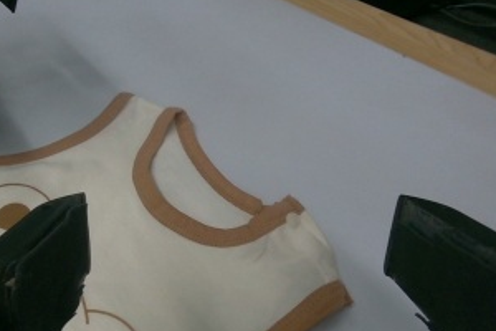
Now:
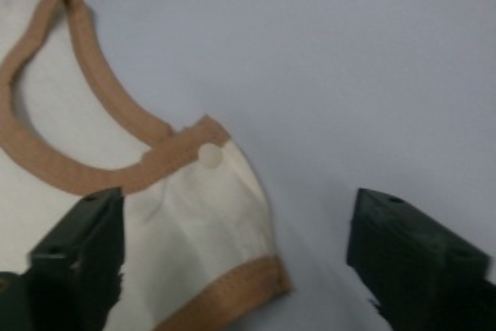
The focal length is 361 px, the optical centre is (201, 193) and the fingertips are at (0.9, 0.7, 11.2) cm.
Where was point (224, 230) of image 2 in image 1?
[310, 265]
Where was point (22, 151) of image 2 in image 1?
[166, 216]
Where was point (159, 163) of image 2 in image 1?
[262, 224]
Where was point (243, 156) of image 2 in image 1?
[313, 221]
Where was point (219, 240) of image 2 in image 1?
[308, 271]
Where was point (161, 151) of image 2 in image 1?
[261, 217]
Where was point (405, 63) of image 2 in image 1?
[409, 160]
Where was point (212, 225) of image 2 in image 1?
[302, 262]
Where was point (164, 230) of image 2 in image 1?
[269, 267]
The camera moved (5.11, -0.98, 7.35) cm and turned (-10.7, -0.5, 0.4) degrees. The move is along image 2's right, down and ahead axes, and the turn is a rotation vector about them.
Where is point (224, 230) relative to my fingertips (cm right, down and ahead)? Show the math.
In image 1: (310, 265)
Lens distortion: small
With the camera's turn undone = (310, 265) rotated by (10.7, 0.5, -0.4) degrees = (312, 196)
Shift in x = 312 − 224 = 88 px
Pixels from centre = 312 − 201 = 111 px
Depth = (focal length × move right − pixels from centre × move ahead) ÷ shift = (361 × 5.11 − 111 × 7.35) ÷ 88 = (1844.71 − 815.85) ÷ 88 = 1028.86 ÷ 88 = 11.7 cm
Right of the camera = (x − centre x) × depth ÷ focal length = (224 − 201) × 11.7 ÷ 361 = 0.7 cm
Down from the camera = (y − centre y) × depth ÷ focal length = (230 − 193) × 11.7 ÷ 361 = 1.2 cm
From the fingertips = (right, down, depth) − fingertips = (0.7, 1.2, 11.7) − (0.9, 0.7, 11.2) = (-0.2, 0.5, 0.5) cm
Would closing now pinch that exact spot? yes
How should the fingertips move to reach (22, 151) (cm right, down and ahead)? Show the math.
In image 1: (166, 216)
Lens distortion: small
With the camera's turn undone = (166, 216) rotated by (10.7, 0.5, -0.4) degrees = (169, 149)
Shift in x = 169 − 22 = 147 px
Pixels from centre = 169 − 201 = -32 px
Depth = (focal length × move right − pixels from centre × move ahead) ÷ shift = (361 × 5.11 − (-32) × 7.35) ÷ 147 = (1844.71 − (-235.2)) ÷ 147 = 2079.91 ÷ 147 = 14.1 cm
Right of the camera = (x − centre x) × depth ÷ focal length = (22 − 201) × 14.1 ÷ 361 = -7.0 cm
Down from the camera = (y − centre y) × depth ÷ focal length = (151 − 193) × 14.1 ÷ 361 = -1.6 cm
From the fingertips = (right, down, depth) − fingertips = (-7.0, -1.6, 14.1) − (0.9, 0.7, 11.2) = (-7.9, -2.3, 2.9) cm
Would closing now pinch that exact spot? no
